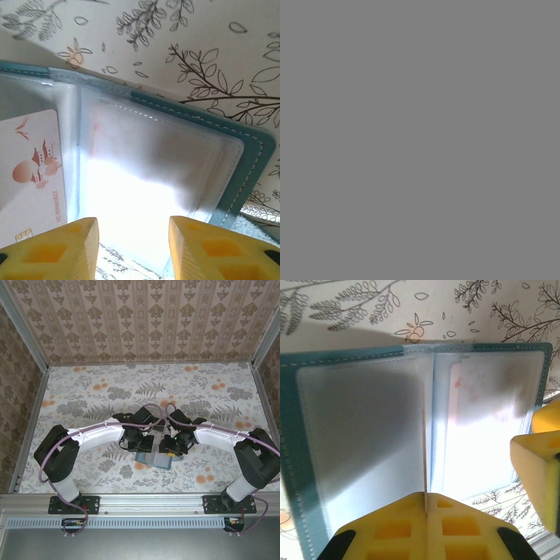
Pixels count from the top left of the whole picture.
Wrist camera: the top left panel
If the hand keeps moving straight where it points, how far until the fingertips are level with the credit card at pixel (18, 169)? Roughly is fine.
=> About 2 cm along the axis.
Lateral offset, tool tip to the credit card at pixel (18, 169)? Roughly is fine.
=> My estimate is 5 cm to the left.
